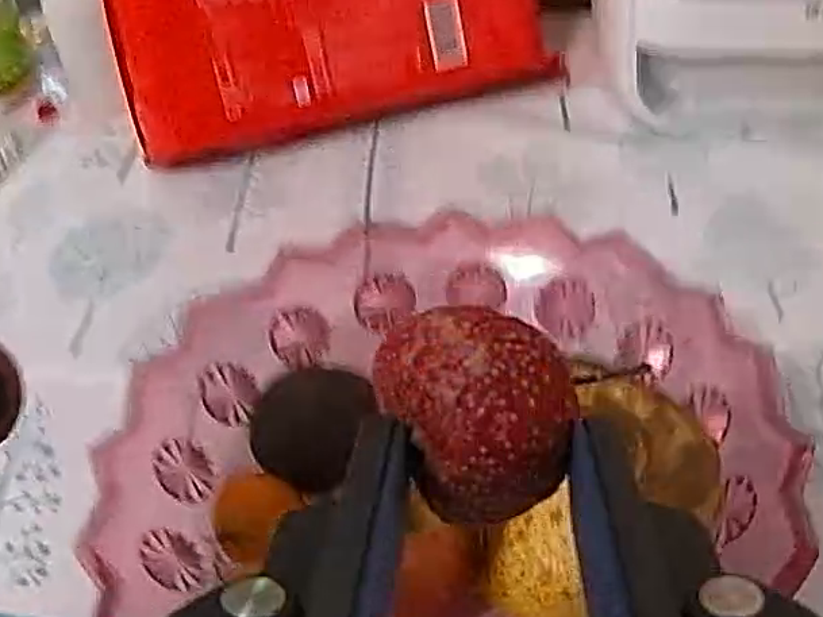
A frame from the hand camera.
Estimate the distance from the camera to the speckled red fruit at (480,382). Round it.
12 cm
More than 4 cm wide: is that true of the speckled red fruit at (480,382)? Write 1 for yes and 0 for no.
0
